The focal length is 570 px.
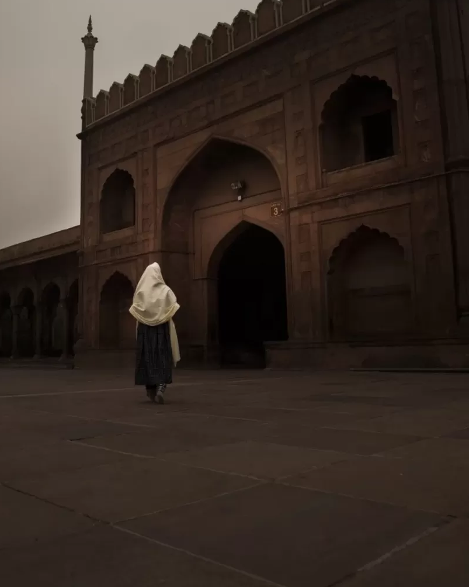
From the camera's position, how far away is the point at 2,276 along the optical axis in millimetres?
21388

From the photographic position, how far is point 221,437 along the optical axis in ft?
9.91

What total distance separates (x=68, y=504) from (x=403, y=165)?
8.11m

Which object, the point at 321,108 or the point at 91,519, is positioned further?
the point at 321,108

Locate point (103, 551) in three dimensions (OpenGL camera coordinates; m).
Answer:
(-0.32, -0.62, -1.42)

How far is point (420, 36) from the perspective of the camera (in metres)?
8.75

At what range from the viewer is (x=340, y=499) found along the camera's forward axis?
175cm

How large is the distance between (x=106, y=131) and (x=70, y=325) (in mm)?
6618

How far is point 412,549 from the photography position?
1.33 metres

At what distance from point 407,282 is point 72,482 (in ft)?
25.4

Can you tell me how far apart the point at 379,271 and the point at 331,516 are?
27.1ft

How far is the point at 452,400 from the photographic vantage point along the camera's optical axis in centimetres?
440

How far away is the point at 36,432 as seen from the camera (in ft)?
11.1

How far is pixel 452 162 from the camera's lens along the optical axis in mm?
8187

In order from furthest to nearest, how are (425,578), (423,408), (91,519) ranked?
(423,408) → (91,519) → (425,578)

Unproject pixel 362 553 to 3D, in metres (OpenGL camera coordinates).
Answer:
(0.29, -0.59, -1.32)

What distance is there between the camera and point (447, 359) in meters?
8.05

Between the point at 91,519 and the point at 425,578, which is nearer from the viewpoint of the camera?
the point at 425,578

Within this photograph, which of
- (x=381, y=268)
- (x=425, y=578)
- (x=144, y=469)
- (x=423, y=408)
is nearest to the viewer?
(x=425, y=578)

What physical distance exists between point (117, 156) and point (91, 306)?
384 centimetres

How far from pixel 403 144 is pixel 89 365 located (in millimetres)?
9294

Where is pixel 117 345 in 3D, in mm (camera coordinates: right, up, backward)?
(-2902, -1289, -14379)

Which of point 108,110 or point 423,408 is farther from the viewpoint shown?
point 108,110
